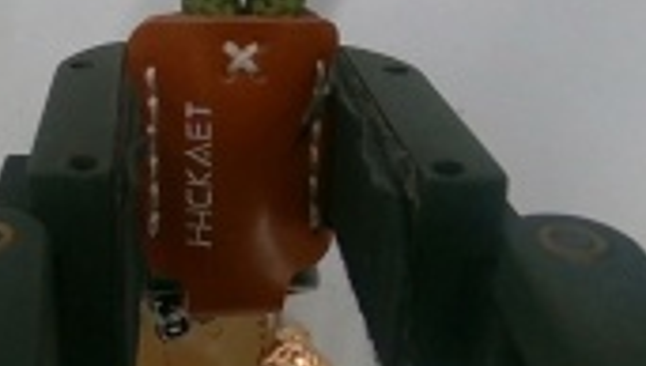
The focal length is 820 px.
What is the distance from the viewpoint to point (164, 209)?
0.329 ft

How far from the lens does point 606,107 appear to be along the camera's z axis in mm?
177

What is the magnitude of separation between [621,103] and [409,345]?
111 mm

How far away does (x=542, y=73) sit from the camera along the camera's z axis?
173 mm

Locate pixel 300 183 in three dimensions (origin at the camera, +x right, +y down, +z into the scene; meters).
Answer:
(-0.003, 0.000, 0.104)

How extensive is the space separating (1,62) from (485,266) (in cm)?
10.6

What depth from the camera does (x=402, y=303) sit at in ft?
0.272

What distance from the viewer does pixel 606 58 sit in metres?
0.175

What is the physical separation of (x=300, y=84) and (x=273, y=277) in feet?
0.081

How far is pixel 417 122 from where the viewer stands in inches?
3.53

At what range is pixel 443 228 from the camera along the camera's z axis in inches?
3.14

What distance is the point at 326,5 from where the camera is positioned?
161 mm

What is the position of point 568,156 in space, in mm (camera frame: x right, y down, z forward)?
(48, -6, 177)

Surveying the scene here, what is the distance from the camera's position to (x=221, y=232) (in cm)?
10.1

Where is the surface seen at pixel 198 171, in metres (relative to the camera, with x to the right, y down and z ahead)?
(-0.015, -0.001, 0.099)

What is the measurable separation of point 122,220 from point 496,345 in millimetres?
37
